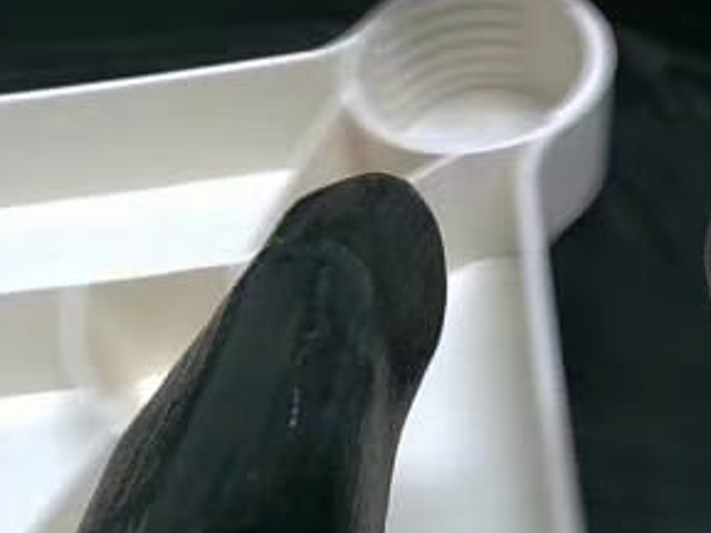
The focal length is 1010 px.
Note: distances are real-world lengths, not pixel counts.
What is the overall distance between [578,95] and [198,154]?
0.09 metres

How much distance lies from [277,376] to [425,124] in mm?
164

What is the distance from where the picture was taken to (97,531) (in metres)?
0.07

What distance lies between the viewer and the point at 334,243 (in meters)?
0.08

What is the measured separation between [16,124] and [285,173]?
2.32 inches

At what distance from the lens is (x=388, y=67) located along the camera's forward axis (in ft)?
0.72

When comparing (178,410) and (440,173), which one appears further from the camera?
(440,173)

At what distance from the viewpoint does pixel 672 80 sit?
0.24 meters

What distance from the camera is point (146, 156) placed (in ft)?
0.76

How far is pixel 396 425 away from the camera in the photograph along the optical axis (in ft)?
0.29

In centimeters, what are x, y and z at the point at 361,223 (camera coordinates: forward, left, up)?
(8.7, -0.1, 0.4)

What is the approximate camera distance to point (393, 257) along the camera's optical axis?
0.09 m

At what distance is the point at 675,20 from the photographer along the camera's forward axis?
249mm

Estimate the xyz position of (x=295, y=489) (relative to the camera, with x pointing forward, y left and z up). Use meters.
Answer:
(0.063, 0.003, -0.013)

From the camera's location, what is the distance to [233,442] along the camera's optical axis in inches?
2.53

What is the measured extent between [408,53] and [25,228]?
0.306 feet

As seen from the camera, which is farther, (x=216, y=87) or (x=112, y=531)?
(x=216, y=87)

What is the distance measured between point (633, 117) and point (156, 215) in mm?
112

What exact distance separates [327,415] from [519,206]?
13.3 centimetres

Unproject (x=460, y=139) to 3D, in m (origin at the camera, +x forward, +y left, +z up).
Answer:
(0.223, -0.024, 0.029)
